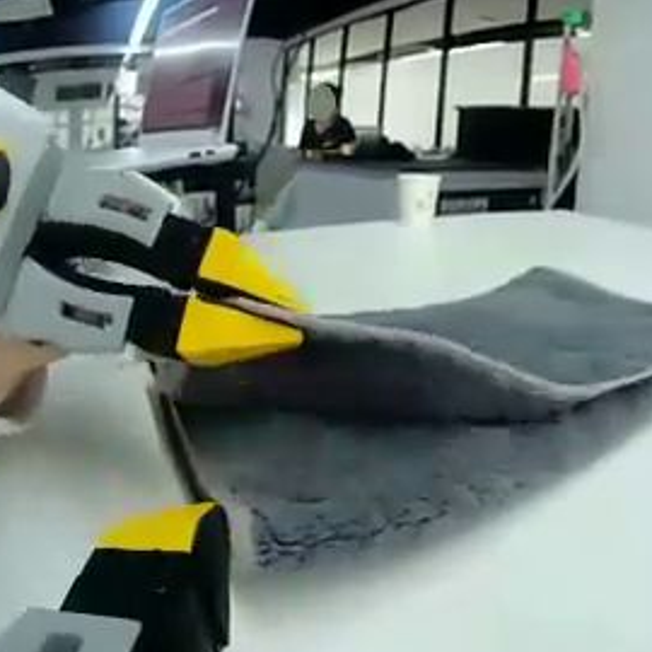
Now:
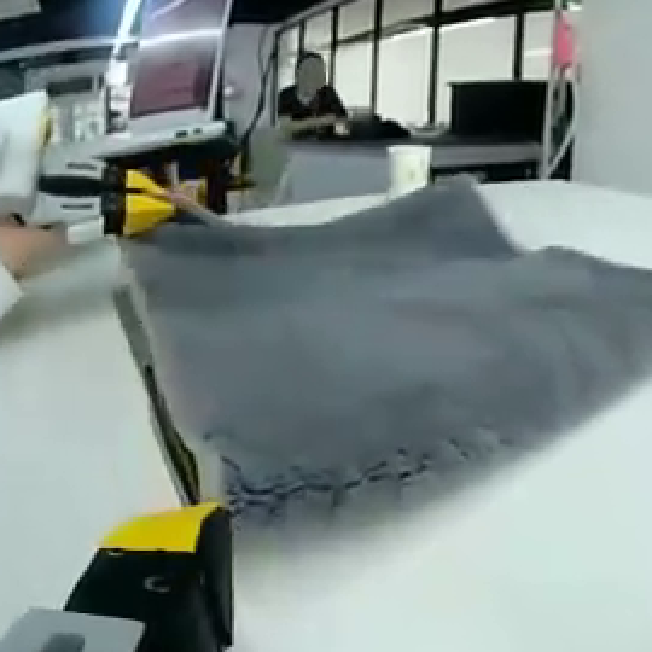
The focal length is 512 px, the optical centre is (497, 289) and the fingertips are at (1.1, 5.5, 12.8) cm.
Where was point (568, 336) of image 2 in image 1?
[576, 374]
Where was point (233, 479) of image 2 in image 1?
[262, 529]
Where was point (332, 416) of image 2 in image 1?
[352, 459]
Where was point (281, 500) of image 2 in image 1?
[310, 550]
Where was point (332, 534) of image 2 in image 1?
[352, 573]
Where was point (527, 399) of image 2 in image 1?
[538, 440]
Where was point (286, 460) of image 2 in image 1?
[312, 508]
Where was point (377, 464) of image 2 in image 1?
[401, 512]
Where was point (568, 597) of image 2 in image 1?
[575, 633]
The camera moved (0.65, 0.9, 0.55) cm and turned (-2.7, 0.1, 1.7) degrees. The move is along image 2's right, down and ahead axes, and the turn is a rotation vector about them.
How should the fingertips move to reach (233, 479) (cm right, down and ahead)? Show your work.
Same point in image 1: (262, 529)
Lens distortion: too large to triangulate
Depth by eye ≈ 13.9 cm
Right of the camera ≈ -8.4 cm
Down from the camera ≈ 6.0 cm
From the fingertips = (right, down, depth) − fingertips = (-8.4, 6.0, 13.9) − (1.1, 5.5, 12.8) = (-9.5, 0.5, 1.1) cm
Between the fingers? no
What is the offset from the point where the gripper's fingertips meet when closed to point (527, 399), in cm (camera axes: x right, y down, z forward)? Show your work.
Same point in image 1: (538, 440)
Lens distortion: too large to triangulate
Depth by eye ≈ 22.8 cm
Right of the camera = (x − centre x) × depth ÷ focal length = (527 − 497) × 22.8 ÷ 512 = 1.3 cm
Down from the camera = (y − centre y) × depth ÷ focal length = (399 − 289) × 22.8 ÷ 512 = 4.9 cm
From the fingertips = (right, down, depth) − fingertips = (1.3, 4.9, 22.8) − (1.1, 5.5, 12.8) = (0.2, -0.6, 10.0) cm
Between the fingers? no
